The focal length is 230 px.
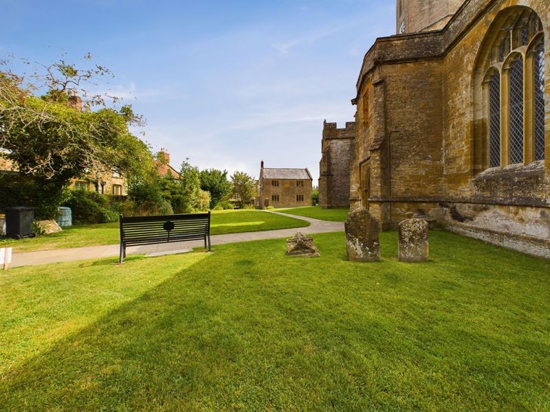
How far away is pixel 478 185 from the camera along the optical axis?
810cm

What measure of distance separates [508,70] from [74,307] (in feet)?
41.4

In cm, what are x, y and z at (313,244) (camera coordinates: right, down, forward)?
(108, 108, 655)

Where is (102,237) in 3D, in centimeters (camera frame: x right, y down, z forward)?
(-745, 135, 995)

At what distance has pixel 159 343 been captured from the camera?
8.58 ft

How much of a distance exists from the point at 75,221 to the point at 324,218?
17689 millimetres

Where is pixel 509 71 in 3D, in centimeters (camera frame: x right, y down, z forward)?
(750, -431, 737)

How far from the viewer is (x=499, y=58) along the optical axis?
7645 mm

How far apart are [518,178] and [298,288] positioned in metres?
7.29

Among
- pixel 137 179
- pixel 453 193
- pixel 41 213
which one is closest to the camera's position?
pixel 453 193

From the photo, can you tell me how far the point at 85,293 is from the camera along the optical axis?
13.1ft

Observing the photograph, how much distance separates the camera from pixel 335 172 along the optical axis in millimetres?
31594

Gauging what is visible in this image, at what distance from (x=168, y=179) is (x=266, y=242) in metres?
19.6

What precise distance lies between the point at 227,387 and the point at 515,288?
5052 millimetres

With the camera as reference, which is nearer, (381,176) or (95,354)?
(95,354)

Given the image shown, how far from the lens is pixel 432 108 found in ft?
32.8

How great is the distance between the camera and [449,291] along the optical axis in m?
3.98

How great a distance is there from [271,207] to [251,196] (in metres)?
5.39

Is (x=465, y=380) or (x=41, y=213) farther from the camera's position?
(x=41, y=213)

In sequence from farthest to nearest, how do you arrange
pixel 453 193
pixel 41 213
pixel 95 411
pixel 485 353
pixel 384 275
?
pixel 41 213 > pixel 453 193 > pixel 384 275 > pixel 485 353 > pixel 95 411

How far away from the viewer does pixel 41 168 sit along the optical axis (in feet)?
35.0

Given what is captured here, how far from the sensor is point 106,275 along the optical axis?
4.92 m
